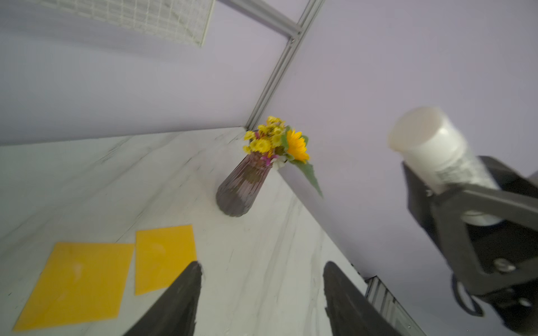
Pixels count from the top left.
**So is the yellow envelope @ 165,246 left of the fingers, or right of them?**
left

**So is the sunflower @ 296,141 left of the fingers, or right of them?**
right

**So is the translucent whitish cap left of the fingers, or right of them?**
right

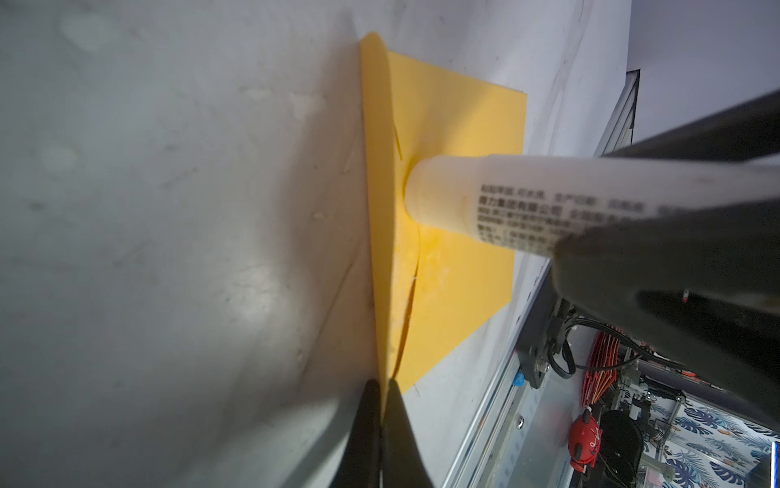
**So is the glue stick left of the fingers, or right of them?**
right

